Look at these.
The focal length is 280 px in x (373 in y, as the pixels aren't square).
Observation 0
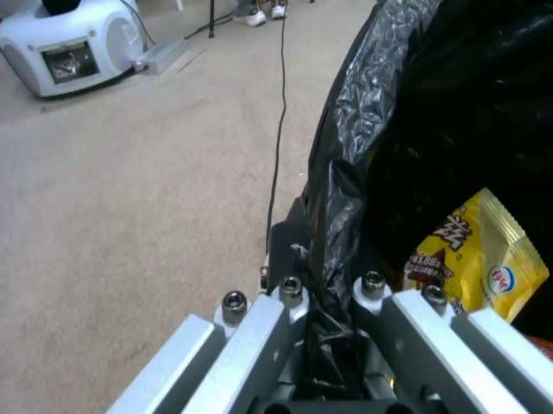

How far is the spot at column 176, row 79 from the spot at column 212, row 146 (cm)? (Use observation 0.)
Best guess: 47.2 cm.
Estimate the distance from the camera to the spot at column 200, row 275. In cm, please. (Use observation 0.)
It's about 51.2 cm away.
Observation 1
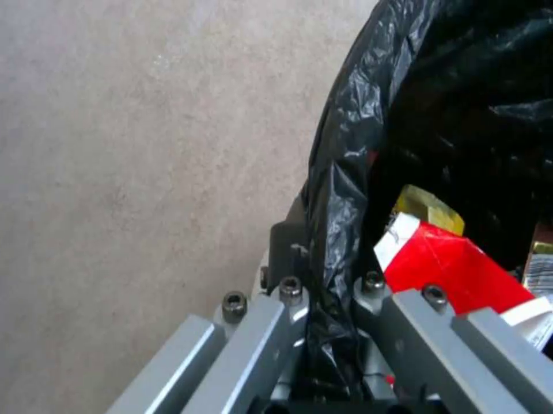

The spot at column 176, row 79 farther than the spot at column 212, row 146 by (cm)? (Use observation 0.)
Just about 33.0 cm.
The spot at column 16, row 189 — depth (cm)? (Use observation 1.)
Its depth is about 33.0 cm.
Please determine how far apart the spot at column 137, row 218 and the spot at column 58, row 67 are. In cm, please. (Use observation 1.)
I get 24.0 cm.
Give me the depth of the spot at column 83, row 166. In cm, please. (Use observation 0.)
It's about 78.9 cm away.
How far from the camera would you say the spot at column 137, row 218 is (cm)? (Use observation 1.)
About 33.8 cm.
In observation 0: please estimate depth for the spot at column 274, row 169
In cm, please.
Looks like 69.1 cm.
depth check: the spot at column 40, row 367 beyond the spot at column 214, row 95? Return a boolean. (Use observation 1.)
False
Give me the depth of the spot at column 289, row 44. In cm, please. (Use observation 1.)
The depth is 51.3 cm.
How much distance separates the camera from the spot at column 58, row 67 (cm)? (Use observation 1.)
It's about 41.2 cm away.
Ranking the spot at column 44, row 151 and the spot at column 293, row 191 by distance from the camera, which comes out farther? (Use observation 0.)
My answer is the spot at column 44, row 151.
